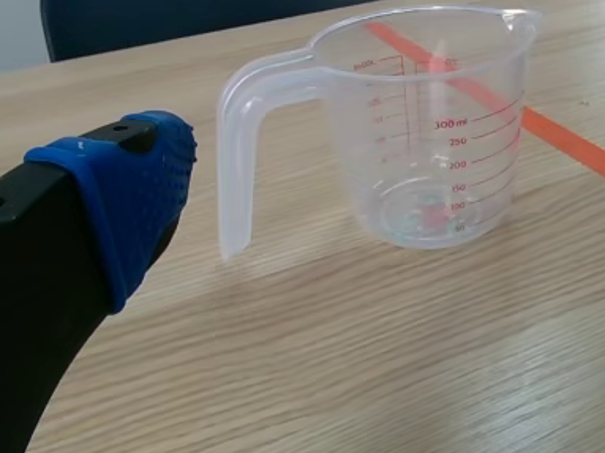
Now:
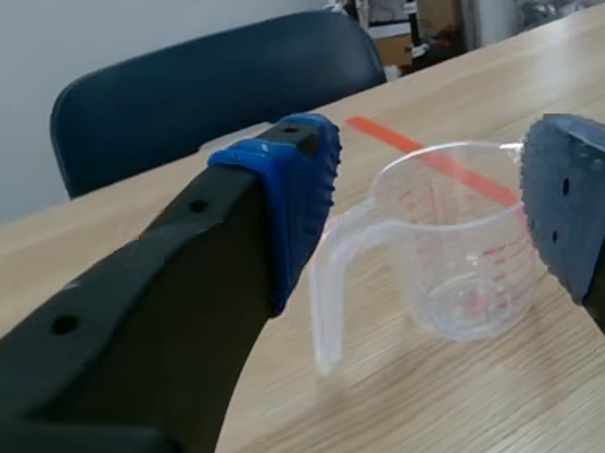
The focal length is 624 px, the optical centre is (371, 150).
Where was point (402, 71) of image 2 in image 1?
hidden
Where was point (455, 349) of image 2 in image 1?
[394, 257]
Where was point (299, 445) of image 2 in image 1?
[163, 336]
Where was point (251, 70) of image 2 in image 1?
out of view
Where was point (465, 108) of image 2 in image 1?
hidden
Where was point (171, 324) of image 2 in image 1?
on the gripper
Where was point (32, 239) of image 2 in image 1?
out of view
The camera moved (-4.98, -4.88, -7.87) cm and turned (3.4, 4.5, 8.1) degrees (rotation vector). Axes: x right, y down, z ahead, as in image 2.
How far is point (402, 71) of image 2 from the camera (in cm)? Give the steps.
In image 1: hidden, so can't triangulate
Estimated depth ≈ 253.1 cm
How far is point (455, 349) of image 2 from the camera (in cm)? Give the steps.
In image 1: (394, 257)
Lens distortion: small
With the camera's turn undone = (394, 257) rotated by (-3.4, -4.5, -8.1) degrees = (363, 294)
Parallax in x = 363 - 455 = -92 px
Pixels from centre = 363 - 371 = -8 px
Depth = (focal length × move right - pixels from centre × move ahead) / parallax = (624 × (-4.98) - (-8) × (-7.87)) / (-92) = (-3107.52 - 62.96) / (-92) = -3170.48 / (-92) = 34.5 cm
